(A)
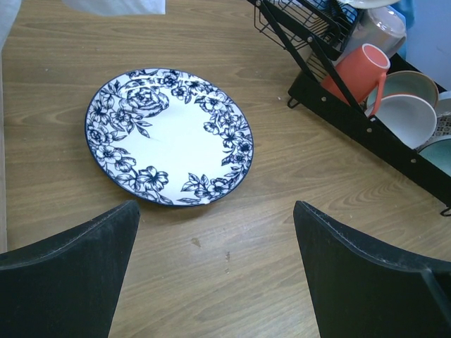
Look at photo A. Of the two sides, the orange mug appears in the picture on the right.
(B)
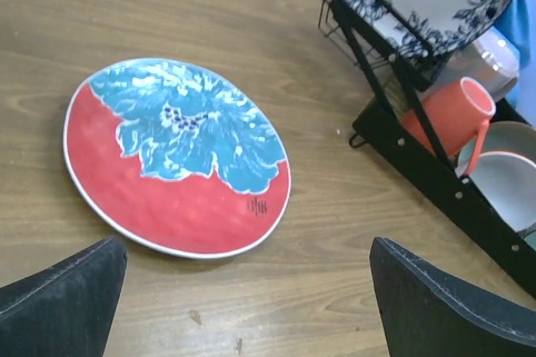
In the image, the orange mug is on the right.
